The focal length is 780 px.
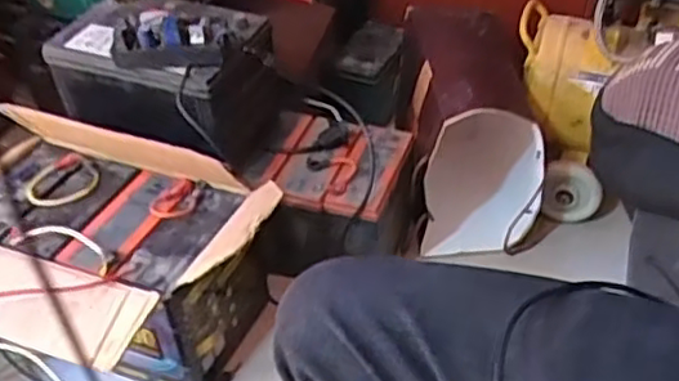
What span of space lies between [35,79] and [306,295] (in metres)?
0.999

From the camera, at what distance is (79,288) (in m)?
0.886

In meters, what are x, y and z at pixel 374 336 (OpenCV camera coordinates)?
(0.024, 0.097, 0.511)

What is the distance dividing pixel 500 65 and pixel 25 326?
696 mm

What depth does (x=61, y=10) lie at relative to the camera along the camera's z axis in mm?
1317

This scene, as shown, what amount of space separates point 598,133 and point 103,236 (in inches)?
23.98

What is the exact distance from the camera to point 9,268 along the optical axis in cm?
90.5

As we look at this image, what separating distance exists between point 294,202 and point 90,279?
0.276m

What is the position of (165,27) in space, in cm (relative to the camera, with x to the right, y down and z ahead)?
(-19.8, -18.8, 95.8)

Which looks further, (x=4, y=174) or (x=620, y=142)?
(x=4, y=174)

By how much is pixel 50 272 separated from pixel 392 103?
2.207 feet

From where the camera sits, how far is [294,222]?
1082 millimetres

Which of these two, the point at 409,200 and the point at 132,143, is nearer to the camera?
the point at 132,143

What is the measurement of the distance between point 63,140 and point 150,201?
14.3 centimetres

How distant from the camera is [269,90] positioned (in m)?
1.154

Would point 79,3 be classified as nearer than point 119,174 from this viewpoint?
No

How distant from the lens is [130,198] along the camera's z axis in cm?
101.1

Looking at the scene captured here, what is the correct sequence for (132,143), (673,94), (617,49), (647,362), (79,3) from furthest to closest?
(79,3) → (617,49) → (132,143) → (673,94) → (647,362)

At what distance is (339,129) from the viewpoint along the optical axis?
3.626 feet

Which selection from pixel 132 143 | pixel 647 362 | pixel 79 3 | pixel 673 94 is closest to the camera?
pixel 647 362

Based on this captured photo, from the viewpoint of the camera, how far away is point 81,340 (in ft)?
2.841

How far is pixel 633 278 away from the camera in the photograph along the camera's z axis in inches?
38.86

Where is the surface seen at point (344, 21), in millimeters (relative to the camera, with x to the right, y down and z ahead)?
(13, -288, 1362)
